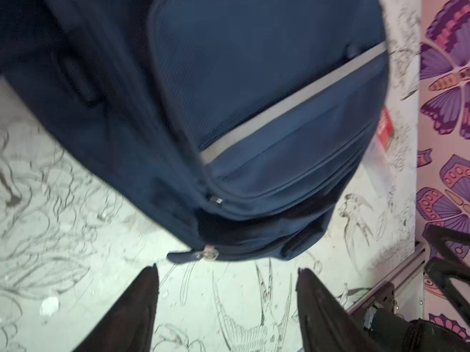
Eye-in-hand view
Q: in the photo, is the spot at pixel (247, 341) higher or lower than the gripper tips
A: Lower
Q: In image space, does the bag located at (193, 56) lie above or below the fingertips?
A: Above
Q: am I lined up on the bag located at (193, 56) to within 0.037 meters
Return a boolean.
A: False
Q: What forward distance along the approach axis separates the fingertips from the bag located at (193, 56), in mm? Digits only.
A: 99
